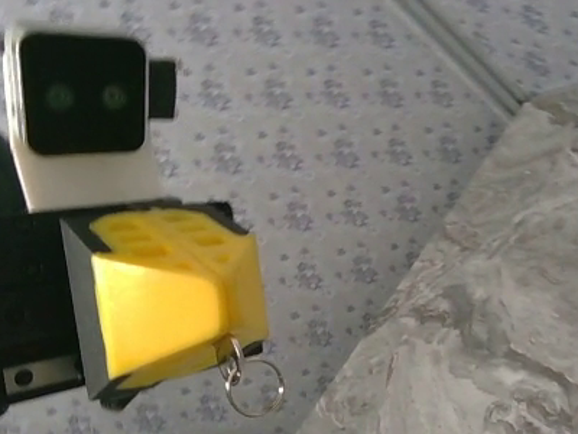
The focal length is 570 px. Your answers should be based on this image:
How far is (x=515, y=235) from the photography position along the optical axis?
0.623 m

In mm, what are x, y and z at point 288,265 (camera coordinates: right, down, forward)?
(0, 69, 801)

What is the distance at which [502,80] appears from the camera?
85.7 centimetres

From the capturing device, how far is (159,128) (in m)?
0.754

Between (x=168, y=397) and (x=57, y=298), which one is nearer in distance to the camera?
(x=57, y=298)

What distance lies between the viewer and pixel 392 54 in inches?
33.05

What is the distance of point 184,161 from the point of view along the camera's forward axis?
761 mm

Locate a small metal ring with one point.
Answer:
(255, 385)

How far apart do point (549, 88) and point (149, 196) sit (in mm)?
745

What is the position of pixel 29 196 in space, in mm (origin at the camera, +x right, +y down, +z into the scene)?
(-85, -7, 190)

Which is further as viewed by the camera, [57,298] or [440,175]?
[440,175]

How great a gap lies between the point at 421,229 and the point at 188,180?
1.163ft

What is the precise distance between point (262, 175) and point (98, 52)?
0.597m

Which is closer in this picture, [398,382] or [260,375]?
[398,382]

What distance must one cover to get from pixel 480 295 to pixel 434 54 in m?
0.415

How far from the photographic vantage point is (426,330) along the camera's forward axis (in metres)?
0.644

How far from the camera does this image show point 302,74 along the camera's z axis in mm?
805

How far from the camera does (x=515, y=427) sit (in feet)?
1.452
